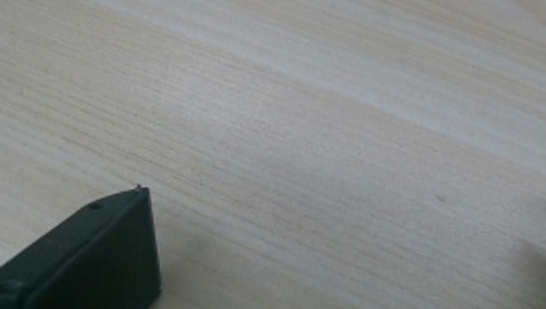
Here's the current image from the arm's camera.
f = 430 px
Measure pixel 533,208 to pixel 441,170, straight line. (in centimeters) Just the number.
2.4

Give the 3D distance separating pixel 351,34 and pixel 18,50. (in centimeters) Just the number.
10.2

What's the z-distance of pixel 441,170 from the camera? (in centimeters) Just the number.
10.8

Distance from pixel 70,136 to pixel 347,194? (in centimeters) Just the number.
7.7

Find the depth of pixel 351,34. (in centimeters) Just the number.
13.4

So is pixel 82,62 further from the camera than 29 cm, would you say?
Nope

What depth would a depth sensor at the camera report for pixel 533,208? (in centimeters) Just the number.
10.1

